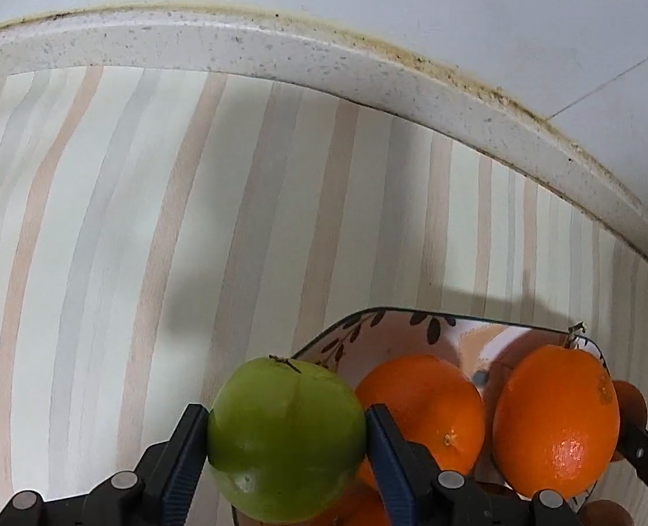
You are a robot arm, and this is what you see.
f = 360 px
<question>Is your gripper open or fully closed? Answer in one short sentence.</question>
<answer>My gripper is partly open, with its fingers spread around a piece of fruit.</answer>
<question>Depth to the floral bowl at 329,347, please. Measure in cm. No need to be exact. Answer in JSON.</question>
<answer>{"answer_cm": 15}</answer>
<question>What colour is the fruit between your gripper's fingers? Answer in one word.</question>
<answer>Green</answer>
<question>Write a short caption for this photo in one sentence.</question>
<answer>A robot gripper holds a piece of fruit above a patterned bowl of fruit on a striped surface.</answer>
